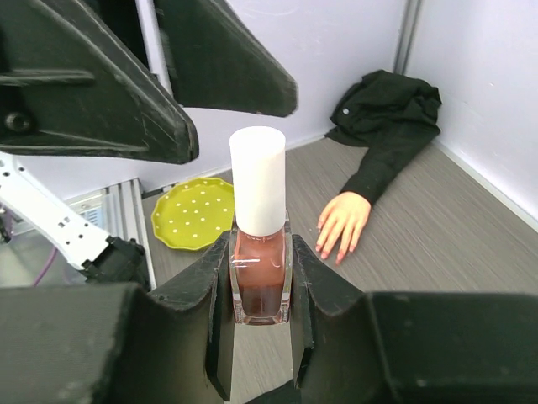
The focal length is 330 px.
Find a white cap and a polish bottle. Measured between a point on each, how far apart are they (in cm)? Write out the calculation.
White cap: pixel (259, 178), depth ≈ 9.3 cm
Polish bottle: pixel (259, 273), depth ≈ 10.5 cm
Offset across the image ≈ 2.9 cm
Depth offset = 10.5 − 9.3 = 1.2 cm
Straight-line distance = √(offset across the image² + depth offset²) = √(2.9² + 1.2²) = 3.1 cm
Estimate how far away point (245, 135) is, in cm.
9.3
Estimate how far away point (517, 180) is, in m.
0.669
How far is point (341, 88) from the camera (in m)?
0.854
